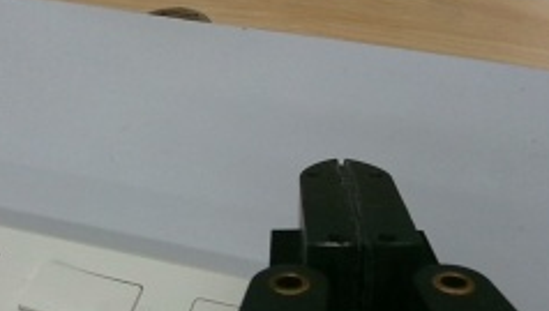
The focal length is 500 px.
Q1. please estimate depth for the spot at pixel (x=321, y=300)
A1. I'd say 6.7 cm.

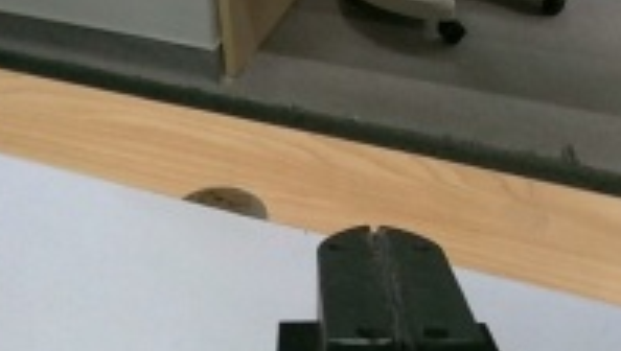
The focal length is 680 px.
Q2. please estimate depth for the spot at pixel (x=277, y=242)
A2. I'd say 30.1 cm.

